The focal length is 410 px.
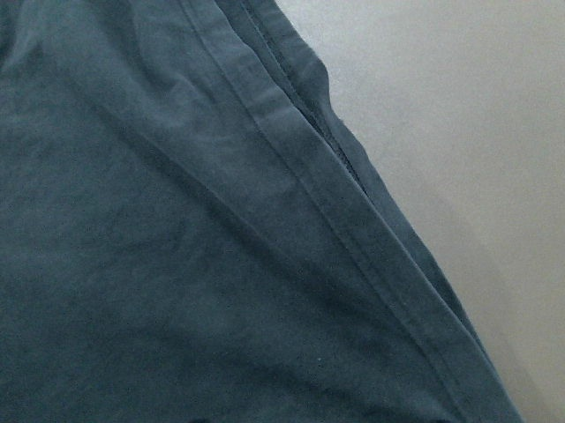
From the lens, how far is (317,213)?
20.3 centimetres

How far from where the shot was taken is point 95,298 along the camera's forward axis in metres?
0.216

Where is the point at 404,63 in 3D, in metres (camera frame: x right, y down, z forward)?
(0.071, -0.086, 0.239)

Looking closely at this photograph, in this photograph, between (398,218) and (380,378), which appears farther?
(398,218)

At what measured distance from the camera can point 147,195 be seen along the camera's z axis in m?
0.231

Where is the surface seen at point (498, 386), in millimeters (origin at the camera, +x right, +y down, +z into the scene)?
(92, 76, 175)

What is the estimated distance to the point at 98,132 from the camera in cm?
24.9

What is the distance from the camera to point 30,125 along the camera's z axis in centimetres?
25.9

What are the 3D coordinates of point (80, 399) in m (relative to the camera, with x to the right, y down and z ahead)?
(-0.100, 0.094, 0.201)

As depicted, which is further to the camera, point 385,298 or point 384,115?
point 384,115

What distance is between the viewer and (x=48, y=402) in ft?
0.662

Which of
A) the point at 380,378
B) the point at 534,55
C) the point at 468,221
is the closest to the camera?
the point at 380,378

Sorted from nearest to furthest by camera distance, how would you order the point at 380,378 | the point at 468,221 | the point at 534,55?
1. the point at 380,378
2. the point at 468,221
3. the point at 534,55

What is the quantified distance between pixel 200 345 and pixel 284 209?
80 millimetres

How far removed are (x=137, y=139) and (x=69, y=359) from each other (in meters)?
0.126

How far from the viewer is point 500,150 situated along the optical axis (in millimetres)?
215

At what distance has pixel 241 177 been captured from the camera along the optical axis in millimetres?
222

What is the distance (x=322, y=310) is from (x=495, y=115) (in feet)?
0.463

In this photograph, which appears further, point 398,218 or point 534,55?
point 534,55

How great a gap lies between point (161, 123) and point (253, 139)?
0.190 feet

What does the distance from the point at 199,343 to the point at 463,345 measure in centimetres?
12.3

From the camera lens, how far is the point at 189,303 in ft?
0.684

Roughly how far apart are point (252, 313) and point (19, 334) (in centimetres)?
12.5
